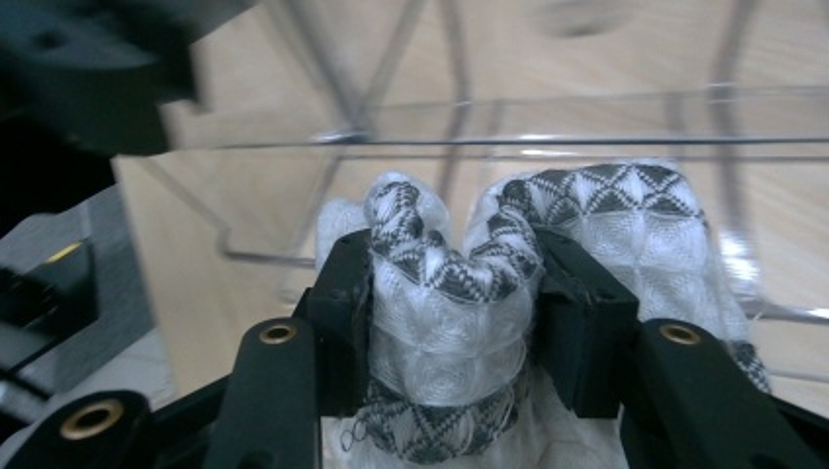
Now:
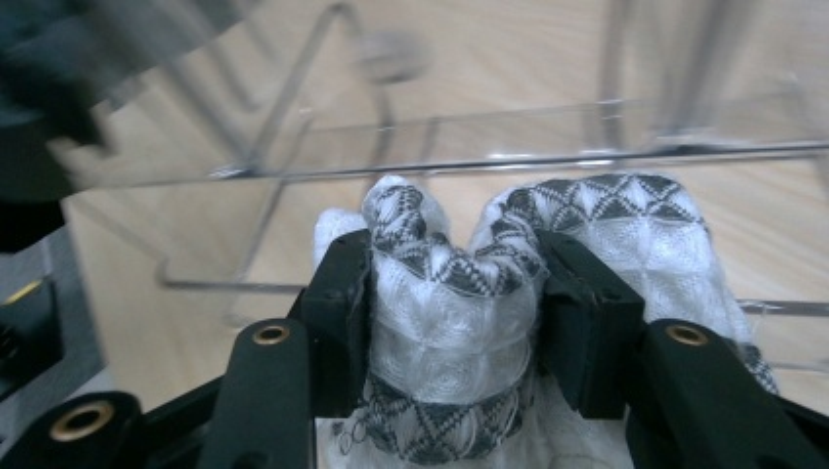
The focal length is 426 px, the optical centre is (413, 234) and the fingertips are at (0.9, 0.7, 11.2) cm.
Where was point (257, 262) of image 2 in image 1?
[311, 238]
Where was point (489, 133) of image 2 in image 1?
[556, 116]
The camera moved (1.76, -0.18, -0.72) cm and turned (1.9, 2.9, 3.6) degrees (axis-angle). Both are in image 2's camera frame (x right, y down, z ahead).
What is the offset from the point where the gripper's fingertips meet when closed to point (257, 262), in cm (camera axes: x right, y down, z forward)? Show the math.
Match in image 1: (311, 238)
Lens distortion: small
With the camera's turn undone = (311, 238) rotated by (-1.9, -2.9, -3.6) degrees = (289, 259)
Parallax in x = 289 - 257 = 32 px
Pixels from centre = 289 - 413 = -124 px
Depth = (focal length * move right - pixels from centre * move ahead) / parallax = (426 * 1.76 - (-124) * (-0.72)) / 32 = (749.76 - 89.28) / 32 = 660.48 / 32 = 20.6 cm
Right of the camera = (x - centre x) * depth / focal length = (257 - 413) * 20.6 / 426 = -7.5 cm
Down from the camera = (y - centre y) * depth / focal length = (262 - 234) * 20.6 / 426 = 1.4 cm
From the fingertips = (right, down, depth) - fingertips = (-7.5, 1.4, 20.6) - (0.9, 0.7, 11.2) = (-8.4, 0.7, 9.4) cm
If I closed now, would that point be between the fingertips? no
